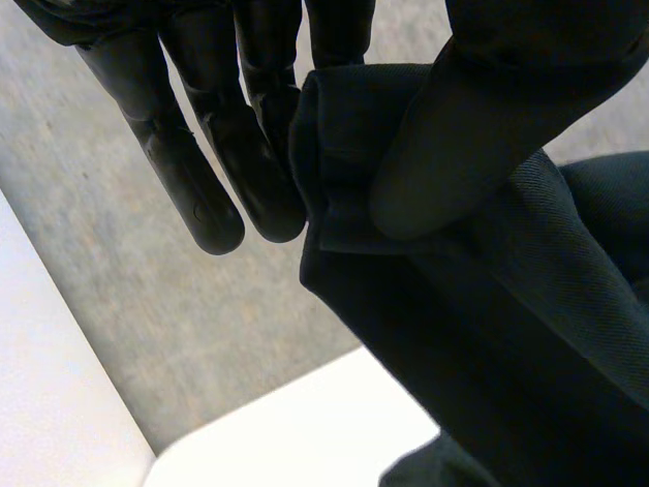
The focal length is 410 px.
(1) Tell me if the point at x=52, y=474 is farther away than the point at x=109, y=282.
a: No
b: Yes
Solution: a
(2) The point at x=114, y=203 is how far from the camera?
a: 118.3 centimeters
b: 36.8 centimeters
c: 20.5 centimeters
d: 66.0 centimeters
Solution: d
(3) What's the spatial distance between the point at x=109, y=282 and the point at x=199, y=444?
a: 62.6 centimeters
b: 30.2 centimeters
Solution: b
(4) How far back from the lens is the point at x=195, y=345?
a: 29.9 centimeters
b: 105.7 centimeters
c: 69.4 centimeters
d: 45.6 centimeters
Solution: c
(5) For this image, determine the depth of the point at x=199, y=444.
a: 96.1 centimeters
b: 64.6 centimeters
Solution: b
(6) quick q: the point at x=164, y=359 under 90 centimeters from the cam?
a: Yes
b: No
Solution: a
